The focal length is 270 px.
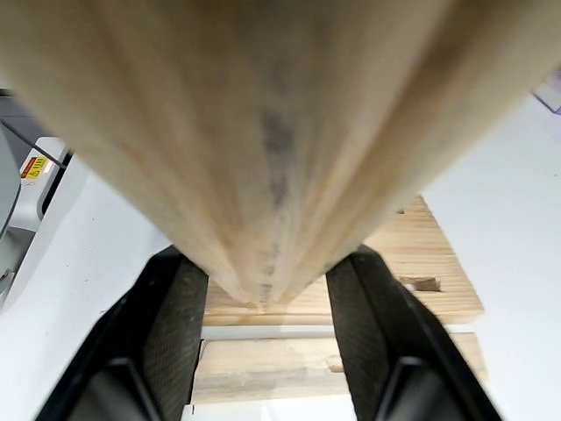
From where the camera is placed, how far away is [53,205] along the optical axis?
248 millimetres

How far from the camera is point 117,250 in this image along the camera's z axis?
0.228m

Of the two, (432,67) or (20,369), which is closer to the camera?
(432,67)

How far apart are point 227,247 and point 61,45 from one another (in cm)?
4.5

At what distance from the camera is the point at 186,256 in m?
0.072

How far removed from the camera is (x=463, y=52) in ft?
0.117

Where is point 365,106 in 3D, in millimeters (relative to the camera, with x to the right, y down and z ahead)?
(14, -19, 42)

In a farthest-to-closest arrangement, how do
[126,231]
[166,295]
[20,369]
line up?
[126,231] > [20,369] > [166,295]

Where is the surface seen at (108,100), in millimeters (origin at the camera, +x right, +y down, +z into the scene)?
(-24, -18, 38)

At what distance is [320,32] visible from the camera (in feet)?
0.110

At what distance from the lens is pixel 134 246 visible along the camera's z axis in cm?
23.2

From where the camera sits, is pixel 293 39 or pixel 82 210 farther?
pixel 82 210

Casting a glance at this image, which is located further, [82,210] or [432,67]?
[82,210]

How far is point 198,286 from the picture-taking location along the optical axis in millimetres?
80

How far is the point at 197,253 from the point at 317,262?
33 millimetres

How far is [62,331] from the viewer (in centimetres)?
18.4

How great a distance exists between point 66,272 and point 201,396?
146 mm

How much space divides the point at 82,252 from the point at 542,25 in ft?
0.912

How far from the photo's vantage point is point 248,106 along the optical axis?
0.040 meters

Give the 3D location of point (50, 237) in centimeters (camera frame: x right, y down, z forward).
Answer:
(-19.3, 1.0, 22.8)

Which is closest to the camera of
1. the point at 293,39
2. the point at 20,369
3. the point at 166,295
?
the point at 293,39

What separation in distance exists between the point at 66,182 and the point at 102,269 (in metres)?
0.116

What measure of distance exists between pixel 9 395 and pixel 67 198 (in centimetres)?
16.7
